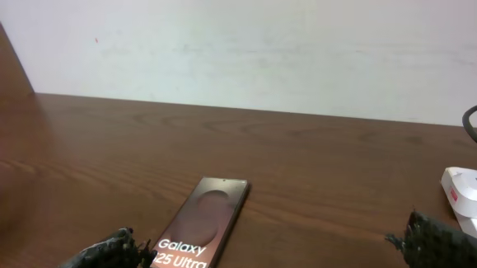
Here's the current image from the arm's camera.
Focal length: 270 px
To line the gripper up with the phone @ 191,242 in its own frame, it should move 7.8 centimeters left and 14.8 centimeters down.
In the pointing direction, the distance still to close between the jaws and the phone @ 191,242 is 15.2 centimeters.
